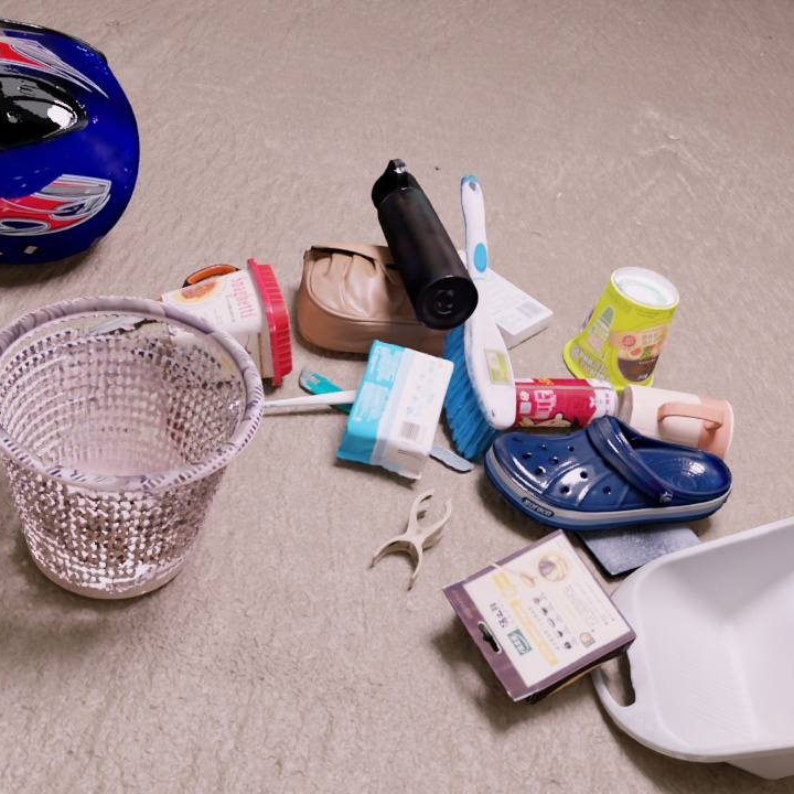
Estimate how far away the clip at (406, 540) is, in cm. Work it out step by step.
Opposite edges: (452, 507), (408, 586)
Physical size across the line of sight: about 8.6 cm
Apparent size = sqrt((452 - 408)^2 + (586 - 507)^2) = 90 px
Focal length: about 1010 px
Distance = focal length * physical size / apparent size = 1010 * 8.6 / 90 = 96.5 cm
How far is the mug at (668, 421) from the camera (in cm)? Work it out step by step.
Opposite edges: (620, 398), (733, 432)
Physical size across the line of sight: about 12.6 cm
Apparent size = sqrt((733 - 620)^2 + (432 - 398)^2) = 118 px
Distance = focal length * physical size / apparent size = 1010 * 12.6 / 118 = 107.8 cm
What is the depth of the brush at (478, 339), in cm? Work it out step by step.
Opposite edges: (473, 176), (473, 460)
Physical size across the line of sight: about 31.0 cm
Apparent size = 460 - 176 = 284 px
Distance = focal length * physical size / apparent size = 1010 * 31.0 / 284 = 110.2 cm
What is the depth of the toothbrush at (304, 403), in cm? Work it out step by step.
Opposite edges: (263, 407), (356, 396)
Physical size across the line of sight: about 10.0 cm
Apparent size = sqrt((356 - 263)^2 + (407 - 396)^2) = 94 px
Distance = focal length * physical size / apparent size = 1010 * 10.0 / 94 = 107.4 cm
